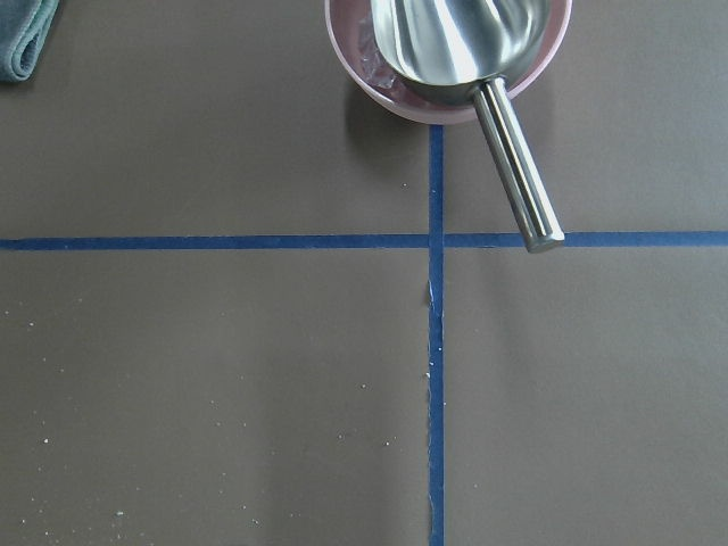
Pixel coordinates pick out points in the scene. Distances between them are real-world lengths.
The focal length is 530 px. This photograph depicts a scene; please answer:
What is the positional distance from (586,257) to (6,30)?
1.574 ft

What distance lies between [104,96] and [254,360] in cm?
24.4

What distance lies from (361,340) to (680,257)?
22.5cm

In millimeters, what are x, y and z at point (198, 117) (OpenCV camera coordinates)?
(-130, -119, 408)

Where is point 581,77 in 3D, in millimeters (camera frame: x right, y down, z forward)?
(154, -138, 374)

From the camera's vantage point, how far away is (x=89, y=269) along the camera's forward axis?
0.408 meters

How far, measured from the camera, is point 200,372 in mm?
389

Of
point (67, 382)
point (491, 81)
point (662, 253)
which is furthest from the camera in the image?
point (67, 382)

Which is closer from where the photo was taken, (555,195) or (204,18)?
(555,195)

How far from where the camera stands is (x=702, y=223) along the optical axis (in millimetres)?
355

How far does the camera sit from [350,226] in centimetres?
38.5

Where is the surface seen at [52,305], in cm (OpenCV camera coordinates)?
(-24.3, 2.7, 40.9)

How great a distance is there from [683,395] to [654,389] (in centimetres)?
1.8

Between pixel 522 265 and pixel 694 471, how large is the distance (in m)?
0.172

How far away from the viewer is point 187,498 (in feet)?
1.251

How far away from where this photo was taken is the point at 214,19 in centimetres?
41.5

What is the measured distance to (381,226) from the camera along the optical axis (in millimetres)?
382

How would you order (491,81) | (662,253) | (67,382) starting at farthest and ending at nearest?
(67,382) > (662,253) > (491,81)

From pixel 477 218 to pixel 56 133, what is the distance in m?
0.340

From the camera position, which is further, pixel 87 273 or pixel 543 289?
pixel 87 273

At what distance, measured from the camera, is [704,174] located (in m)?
0.358

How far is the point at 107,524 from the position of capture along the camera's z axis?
38.7cm

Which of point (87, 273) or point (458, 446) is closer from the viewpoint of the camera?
point (458, 446)
